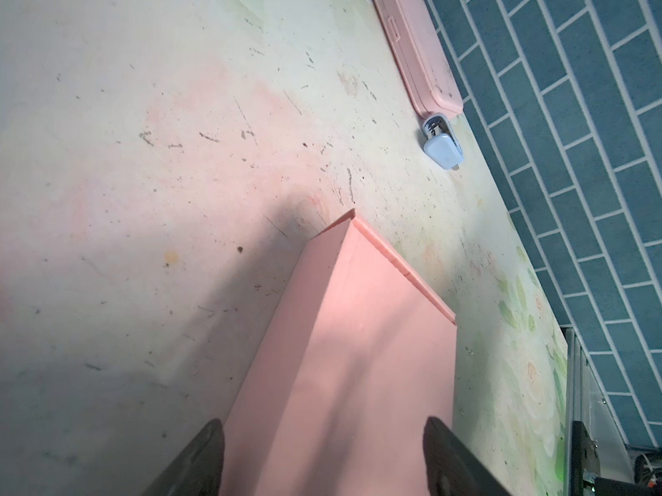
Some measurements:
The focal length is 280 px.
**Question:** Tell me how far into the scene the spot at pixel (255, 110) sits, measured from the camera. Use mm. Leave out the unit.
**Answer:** 184

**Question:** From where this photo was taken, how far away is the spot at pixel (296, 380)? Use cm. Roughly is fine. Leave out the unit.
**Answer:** 10

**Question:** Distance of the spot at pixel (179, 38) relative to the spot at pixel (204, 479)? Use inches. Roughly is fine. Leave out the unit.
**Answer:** 8

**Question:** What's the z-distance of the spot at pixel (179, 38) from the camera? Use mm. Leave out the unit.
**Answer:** 163

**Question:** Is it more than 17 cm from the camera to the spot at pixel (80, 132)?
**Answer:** no

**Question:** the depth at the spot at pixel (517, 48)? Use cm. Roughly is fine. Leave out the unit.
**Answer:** 50

